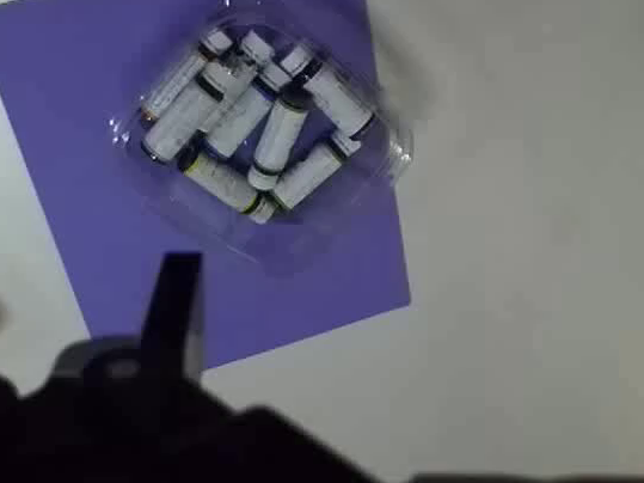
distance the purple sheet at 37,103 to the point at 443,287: 371 millimeters
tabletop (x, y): 584,152
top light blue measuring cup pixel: can't see any top light blue measuring cup
